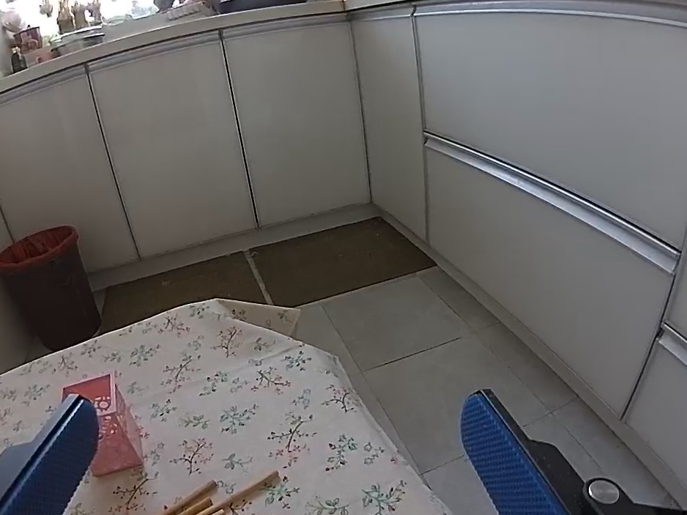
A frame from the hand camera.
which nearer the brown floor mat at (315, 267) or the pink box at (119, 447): pink box
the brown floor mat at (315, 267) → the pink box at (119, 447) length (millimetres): 981
